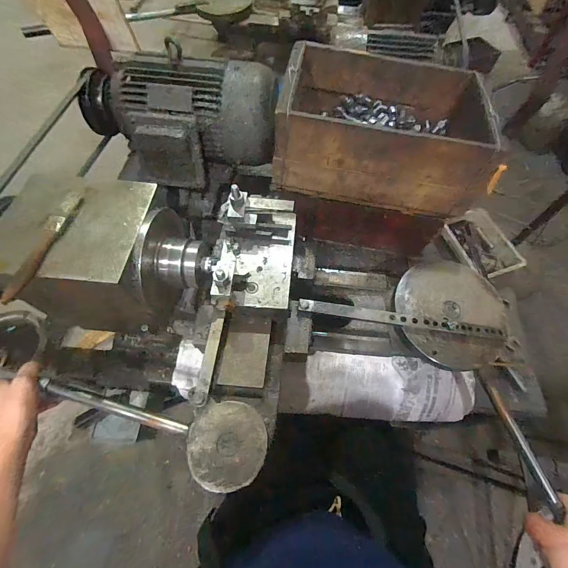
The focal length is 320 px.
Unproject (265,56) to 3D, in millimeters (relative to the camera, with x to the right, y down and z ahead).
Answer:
(-62, -798, 1085)

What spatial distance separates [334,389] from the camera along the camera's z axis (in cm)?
60.4

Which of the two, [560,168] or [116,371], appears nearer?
[116,371]

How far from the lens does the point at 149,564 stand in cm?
112.8

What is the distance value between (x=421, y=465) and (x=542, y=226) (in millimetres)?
1222

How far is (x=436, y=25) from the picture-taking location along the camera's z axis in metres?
0.96

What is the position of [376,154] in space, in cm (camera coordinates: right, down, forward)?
(14.9, -20.9, 49.6)

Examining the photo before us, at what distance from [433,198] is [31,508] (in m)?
1.54

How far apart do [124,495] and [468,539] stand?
3.982ft

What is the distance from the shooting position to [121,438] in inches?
24.67

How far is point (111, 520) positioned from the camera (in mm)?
1151

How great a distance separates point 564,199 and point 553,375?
82.2 cm

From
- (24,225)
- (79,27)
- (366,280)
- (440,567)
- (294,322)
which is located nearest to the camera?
(24,225)

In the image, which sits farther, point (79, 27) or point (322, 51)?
point (79, 27)

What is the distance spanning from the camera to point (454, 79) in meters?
0.59

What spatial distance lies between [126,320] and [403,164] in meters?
0.52

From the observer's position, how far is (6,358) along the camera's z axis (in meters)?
0.61

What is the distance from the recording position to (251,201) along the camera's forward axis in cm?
51.0

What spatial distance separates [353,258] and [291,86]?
1.273ft

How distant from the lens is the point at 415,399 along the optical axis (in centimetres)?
59.7

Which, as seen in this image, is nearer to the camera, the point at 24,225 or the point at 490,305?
the point at 24,225

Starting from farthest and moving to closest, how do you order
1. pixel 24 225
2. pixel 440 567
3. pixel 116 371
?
pixel 440 567 > pixel 116 371 > pixel 24 225

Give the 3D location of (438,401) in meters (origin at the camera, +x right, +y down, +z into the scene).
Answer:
(0.293, 0.221, 0.593)
